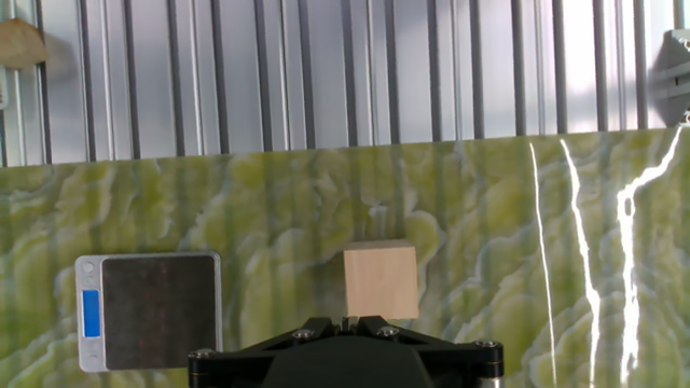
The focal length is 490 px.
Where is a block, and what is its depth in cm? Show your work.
Pixel: (382, 287)
Edges: (346, 282), (417, 278)
Span in the image = √((417 − 346)² + (282 − 278)²) = 71 px
Real span ≈ 5.9 cm
Distance from the camera = focal length × real span ÷ span in the image = 490 × 5.9 ÷ 71 = 40.7 cm
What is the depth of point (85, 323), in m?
0.437
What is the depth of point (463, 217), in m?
0.463
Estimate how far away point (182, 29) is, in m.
0.447
